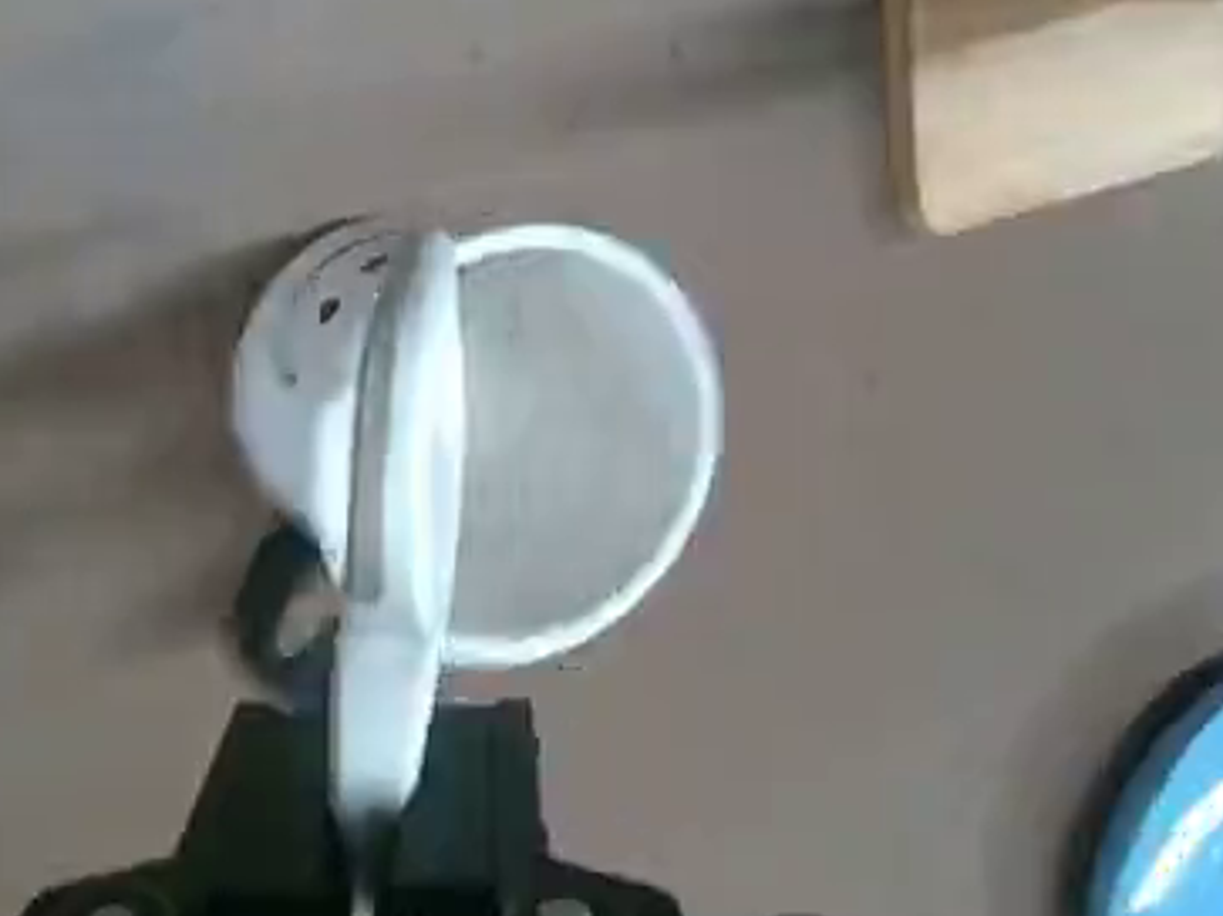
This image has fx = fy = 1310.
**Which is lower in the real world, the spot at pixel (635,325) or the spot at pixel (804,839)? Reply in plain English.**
It's the spot at pixel (804,839).

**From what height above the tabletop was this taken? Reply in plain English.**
It's 13in up.

